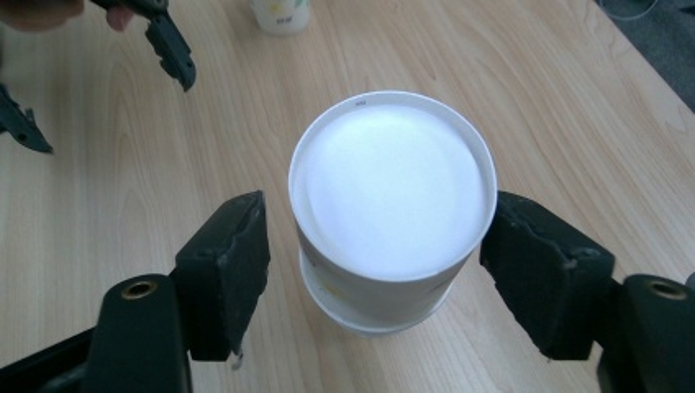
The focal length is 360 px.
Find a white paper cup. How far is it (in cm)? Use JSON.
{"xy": [394, 180], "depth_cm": 10.2}
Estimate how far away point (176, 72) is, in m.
0.212
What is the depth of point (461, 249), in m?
0.078
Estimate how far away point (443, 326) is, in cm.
24.6
